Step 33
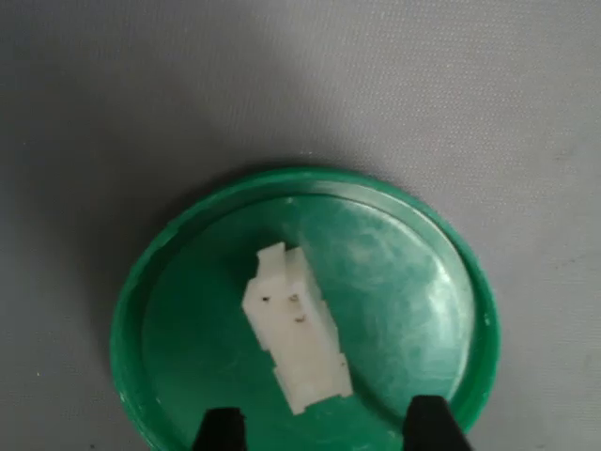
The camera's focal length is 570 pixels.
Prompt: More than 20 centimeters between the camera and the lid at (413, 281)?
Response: nope

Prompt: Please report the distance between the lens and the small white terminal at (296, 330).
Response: 11.0 centimeters

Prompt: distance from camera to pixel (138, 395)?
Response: 13.6 centimeters

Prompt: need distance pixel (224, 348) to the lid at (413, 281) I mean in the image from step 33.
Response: 4.7 centimeters

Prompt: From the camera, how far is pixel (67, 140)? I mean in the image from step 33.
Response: 12.3 centimeters

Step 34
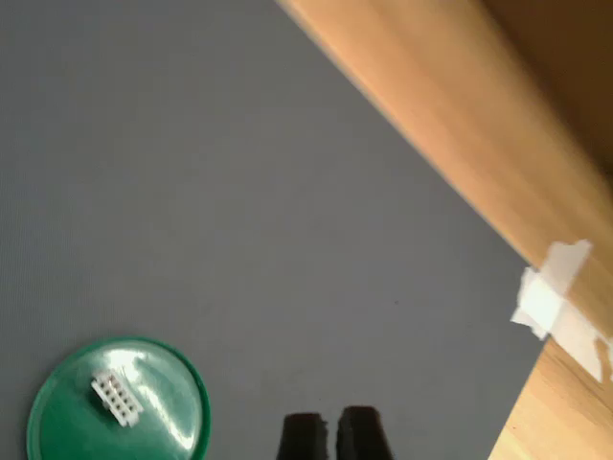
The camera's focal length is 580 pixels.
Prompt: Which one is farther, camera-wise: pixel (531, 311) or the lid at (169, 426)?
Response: pixel (531, 311)

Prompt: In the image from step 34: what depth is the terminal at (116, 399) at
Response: 29.5 centimeters

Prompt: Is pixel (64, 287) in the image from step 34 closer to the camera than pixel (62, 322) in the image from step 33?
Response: nope

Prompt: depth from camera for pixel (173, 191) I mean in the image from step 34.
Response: 33.1 centimeters

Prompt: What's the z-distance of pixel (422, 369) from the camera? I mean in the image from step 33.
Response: 13.8 centimeters

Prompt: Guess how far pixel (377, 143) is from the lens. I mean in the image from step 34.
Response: 39.6 centimeters

